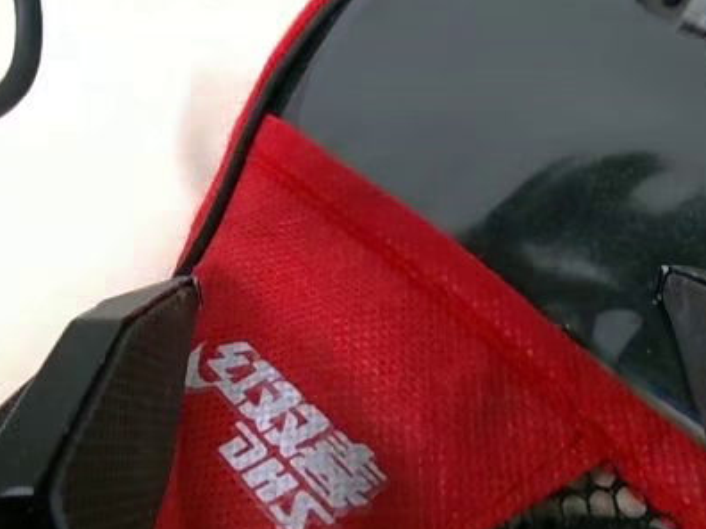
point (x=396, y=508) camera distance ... 9.4 cm
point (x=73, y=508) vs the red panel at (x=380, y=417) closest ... point (x=73, y=508)
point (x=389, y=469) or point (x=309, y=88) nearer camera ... point (x=389, y=469)
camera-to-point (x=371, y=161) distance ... 12.3 cm
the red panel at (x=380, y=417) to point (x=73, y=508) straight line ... 4.6 cm
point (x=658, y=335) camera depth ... 10.1 cm
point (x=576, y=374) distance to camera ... 9.6 cm
